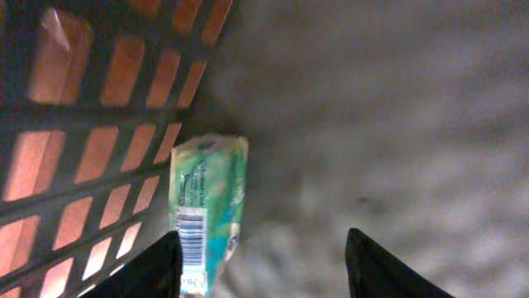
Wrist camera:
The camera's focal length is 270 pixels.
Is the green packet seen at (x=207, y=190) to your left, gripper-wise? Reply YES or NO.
YES.

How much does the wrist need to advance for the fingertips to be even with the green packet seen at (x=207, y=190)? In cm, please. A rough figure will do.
3cm.

